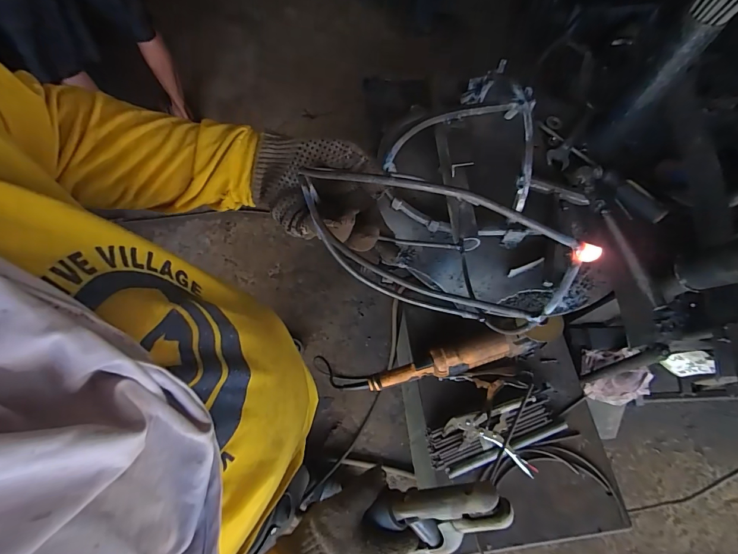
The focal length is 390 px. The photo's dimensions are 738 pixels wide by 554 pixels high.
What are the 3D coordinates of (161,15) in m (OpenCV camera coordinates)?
(-1.100, -1.386, 2.070)

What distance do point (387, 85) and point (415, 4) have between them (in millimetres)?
1732

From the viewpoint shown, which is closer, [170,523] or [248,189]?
[170,523]

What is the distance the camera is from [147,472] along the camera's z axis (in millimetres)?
222

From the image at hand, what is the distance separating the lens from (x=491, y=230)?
0.530m

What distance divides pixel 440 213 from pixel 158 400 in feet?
1.446

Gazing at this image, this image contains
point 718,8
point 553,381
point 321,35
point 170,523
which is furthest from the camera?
point 321,35

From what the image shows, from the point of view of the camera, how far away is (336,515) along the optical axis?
1.240ft

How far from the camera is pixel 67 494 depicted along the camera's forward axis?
0.559ft

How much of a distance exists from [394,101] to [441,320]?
435 mm

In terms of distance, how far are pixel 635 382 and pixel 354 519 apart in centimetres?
97.2

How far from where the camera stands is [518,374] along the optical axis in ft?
2.544

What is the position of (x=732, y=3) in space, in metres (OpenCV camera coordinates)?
(0.398, -0.299, 0.428)

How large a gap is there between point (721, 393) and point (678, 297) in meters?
0.744

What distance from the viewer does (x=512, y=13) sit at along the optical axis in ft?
6.426

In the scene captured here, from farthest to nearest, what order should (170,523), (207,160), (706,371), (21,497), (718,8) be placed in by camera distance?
(706,371)
(718,8)
(207,160)
(170,523)
(21,497)

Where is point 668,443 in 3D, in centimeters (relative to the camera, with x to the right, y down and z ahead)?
(91.3, 50.8, 119.1)

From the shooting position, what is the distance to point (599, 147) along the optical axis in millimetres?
676

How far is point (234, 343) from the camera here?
0.306m

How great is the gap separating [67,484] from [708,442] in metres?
1.604

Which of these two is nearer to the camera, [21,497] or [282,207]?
[21,497]

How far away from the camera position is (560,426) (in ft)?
2.407

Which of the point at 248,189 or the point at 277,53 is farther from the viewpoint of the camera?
the point at 277,53
